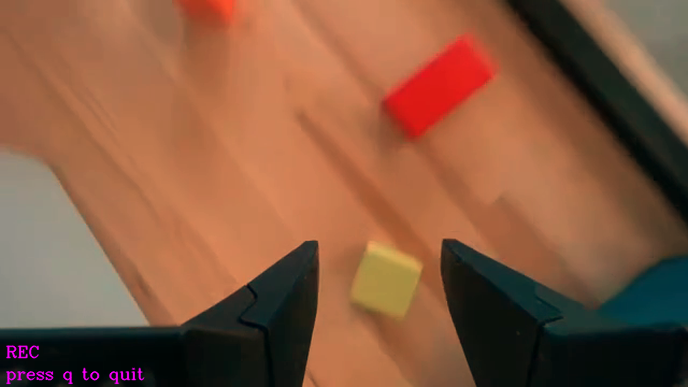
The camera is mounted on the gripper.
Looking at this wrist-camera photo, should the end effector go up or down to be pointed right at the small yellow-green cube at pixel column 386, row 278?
down

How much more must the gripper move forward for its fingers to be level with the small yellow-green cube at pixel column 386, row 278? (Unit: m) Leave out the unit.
0.061

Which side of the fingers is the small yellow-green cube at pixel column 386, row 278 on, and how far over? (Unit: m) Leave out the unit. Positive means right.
+0.008

